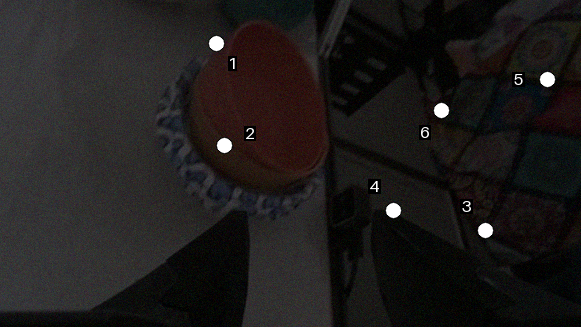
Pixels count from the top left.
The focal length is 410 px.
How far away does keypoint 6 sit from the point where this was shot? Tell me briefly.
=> That's 2.86m.
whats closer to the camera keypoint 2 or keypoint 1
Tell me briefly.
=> Closer: keypoint 2
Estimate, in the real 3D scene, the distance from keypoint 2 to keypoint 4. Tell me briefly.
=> Roughly 1.85m in a straight line.
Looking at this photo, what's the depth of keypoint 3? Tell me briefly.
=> The depth is 2.26m.
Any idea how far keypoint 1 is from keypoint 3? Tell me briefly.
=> Close to 2.12m.
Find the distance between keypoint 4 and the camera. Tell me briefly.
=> Keypoint 4 sits about 2.09m away.
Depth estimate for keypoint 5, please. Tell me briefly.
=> Looks like 2.28m.
